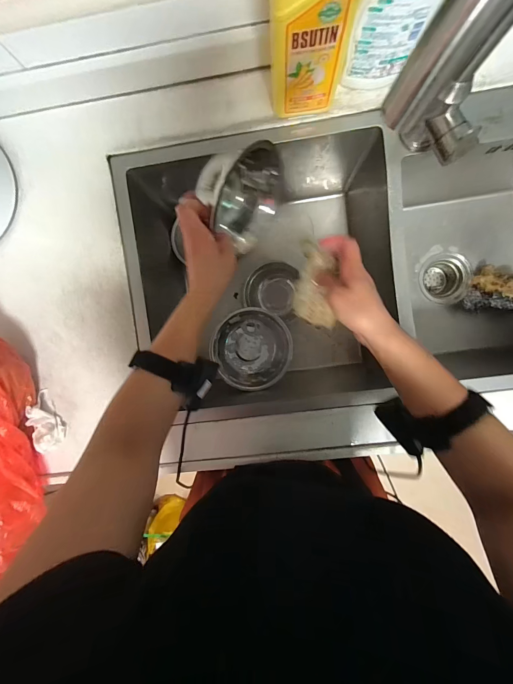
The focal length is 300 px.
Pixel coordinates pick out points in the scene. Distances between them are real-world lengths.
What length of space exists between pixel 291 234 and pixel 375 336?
0.41m

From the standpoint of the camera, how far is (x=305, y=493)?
39.5 cm

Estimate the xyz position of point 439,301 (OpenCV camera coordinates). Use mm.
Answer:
(398, -89, 655)

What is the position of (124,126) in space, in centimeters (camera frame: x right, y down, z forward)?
(-20.4, -33.3, 46.4)

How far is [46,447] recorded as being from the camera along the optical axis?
478 millimetres

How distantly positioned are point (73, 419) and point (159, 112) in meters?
0.51

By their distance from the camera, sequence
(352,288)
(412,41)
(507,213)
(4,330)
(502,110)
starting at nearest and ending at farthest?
(352,288) < (412,41) < (502,110) < (4,330) < (507,213)

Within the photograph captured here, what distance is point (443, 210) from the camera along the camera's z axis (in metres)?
0.63

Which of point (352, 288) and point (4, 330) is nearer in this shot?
point (352, 288)

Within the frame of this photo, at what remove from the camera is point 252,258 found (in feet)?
2.16

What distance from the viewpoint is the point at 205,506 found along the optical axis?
360mm

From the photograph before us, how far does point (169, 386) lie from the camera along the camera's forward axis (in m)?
0.34

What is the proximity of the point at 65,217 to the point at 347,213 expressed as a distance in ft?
1.72

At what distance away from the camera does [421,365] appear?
30.2cm

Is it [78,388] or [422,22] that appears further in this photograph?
[78,388]

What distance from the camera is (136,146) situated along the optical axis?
0.46 m

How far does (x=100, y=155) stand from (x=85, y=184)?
5.0 centimetres

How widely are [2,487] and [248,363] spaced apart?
16.56 inches

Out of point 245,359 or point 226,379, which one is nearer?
point 226,379

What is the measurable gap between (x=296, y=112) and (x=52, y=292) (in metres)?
0.46

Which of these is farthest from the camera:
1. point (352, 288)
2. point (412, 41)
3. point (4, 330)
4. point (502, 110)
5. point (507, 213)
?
point (507, 213)

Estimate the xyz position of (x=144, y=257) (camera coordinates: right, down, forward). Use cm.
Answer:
(-18.3, -13.8, 49.4)

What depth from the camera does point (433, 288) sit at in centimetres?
70.8
